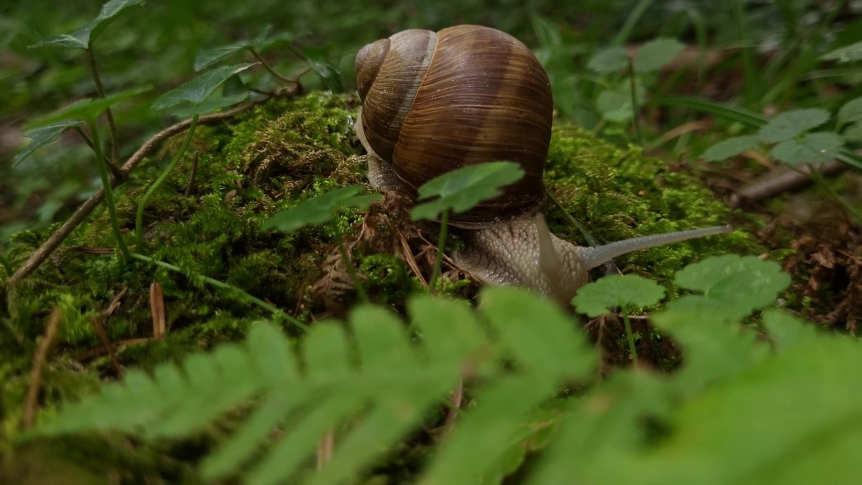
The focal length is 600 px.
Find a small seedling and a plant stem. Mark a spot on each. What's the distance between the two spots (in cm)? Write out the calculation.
Small seedling: at (462, 196), depth: about 9.3 cm
Plant stem: at (226, 287), depth: about 11.0 cm
Offset in the image plane: about 4.5 cm
Depth offset = 11.0 - 9.3 = 1.7 cm
Straight-line distance = sqrt(offset in the image plane^2 + depth offset^2) = sqrt(4.5^2 + 1.7^2) = 4.8 cm
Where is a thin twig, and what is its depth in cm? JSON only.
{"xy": [100, 193], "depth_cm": 12.2}
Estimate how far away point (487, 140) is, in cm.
12.9
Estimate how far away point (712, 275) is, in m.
0.103
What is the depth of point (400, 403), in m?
0.059
